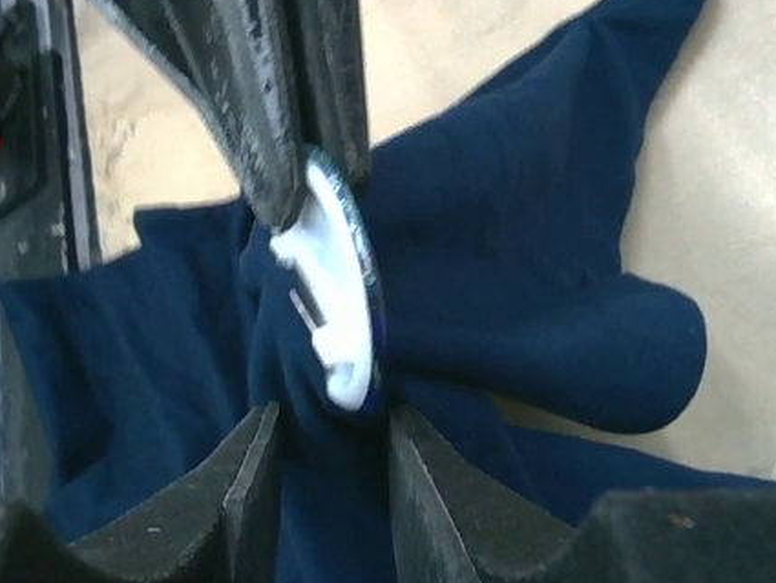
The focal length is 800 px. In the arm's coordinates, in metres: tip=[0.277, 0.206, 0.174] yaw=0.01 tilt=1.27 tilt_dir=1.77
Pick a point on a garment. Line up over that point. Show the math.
Garment: pixel (163, 340)
Spot straight below the gripper: (334, 413)
Error right in the picture ≈ -0.193 m
Error up in the picture ≈ 0.095 m
Picture right, in the arm's axes = (cos(yaw), sin(yaw)) = (cos(0.01), sin(0.01)) = (1.000, 0.010)
Picture up, in the arm's axes = (-sin(yaw), cos(yaw)) = (-0.010, 1.000)
Move = error right × picture right + error up × picture up = -0.193 × (1.000, 0.010) + 0.095 × (-0.010, 1.000) = (-0.194, 0.093) m
Target = tip + move = (0.277, 0.206) + (-0.194, 0.093) = (0.083, 0.299) m
Length of the move = √((-0.194)² + 0.093²) = 0.215 m
Lined up before the move (within 0.02 m)? 0.215 ≥ 0.02, so no
